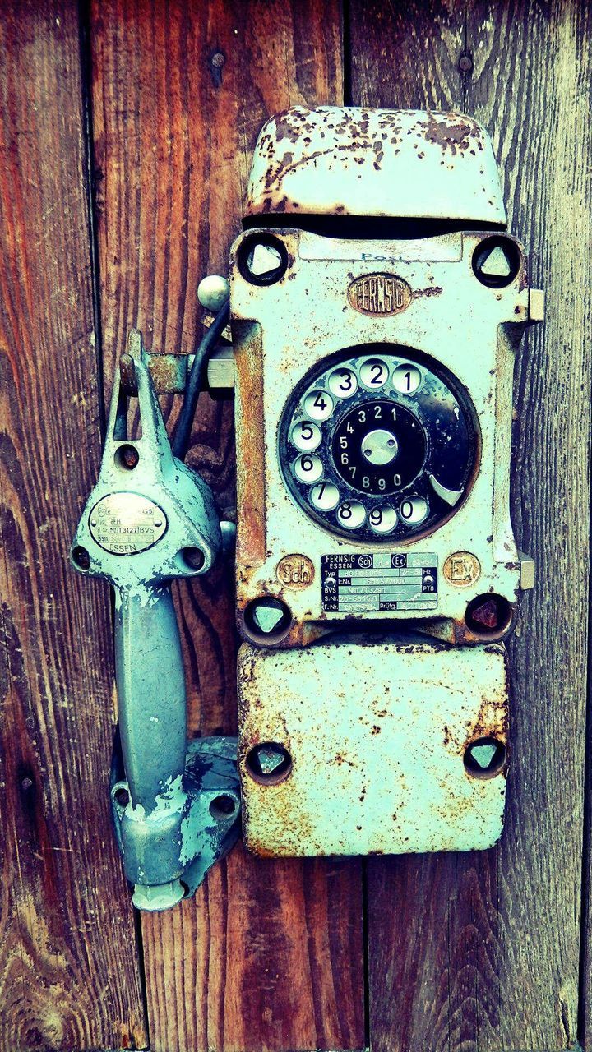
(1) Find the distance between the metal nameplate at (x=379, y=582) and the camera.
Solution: approximately 32.4 centimeters
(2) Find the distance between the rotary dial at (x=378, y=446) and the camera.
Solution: approximately 32.3 centimeters
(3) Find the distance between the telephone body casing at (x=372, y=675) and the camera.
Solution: approximately 33.0 centimeters
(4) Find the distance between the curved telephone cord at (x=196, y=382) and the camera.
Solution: approximately 33.9 centimeters
